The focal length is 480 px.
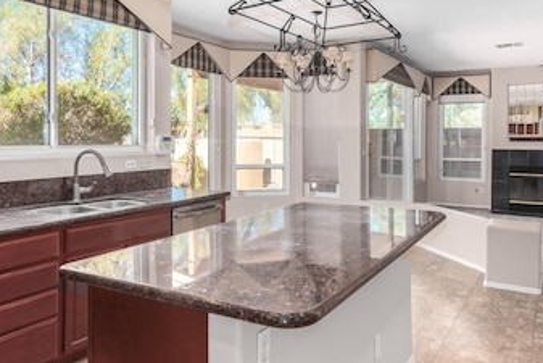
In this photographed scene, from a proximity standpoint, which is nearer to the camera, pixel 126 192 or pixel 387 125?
pixel 126 192

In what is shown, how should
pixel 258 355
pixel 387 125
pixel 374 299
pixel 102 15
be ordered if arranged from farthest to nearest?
1. pixel 387 125
2. pixel 102 15
3. pixel 374 299
4. pixel 258 355

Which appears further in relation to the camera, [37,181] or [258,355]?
[37,181]

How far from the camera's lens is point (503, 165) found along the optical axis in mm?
8588

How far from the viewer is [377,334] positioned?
243 cm

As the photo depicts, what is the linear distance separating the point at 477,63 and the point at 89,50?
21.6ft

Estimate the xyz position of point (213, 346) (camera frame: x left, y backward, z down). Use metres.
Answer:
(0.17, -1.47, 0.48)

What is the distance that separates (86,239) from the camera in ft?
9.26

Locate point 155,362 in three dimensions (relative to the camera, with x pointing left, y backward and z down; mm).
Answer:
(375, -1597, 572)

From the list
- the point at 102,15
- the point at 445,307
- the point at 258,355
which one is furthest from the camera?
the point at 445,307

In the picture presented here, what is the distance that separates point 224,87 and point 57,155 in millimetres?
2937

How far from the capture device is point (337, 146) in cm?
626

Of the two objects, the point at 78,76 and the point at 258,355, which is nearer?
the point at 258,355

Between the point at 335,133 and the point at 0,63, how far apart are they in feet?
13.6

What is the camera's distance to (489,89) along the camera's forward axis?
338 inches

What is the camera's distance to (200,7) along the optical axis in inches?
182

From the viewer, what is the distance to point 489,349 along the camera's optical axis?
3258 millimetres

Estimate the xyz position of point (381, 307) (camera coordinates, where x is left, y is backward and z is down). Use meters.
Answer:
(-0.53, -2.45, 0.61)

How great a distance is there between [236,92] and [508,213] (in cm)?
545

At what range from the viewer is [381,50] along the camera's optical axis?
20.8 ft

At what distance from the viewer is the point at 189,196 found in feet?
12.2

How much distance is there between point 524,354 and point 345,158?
338 centimetres

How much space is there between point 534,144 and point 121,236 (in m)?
7.62
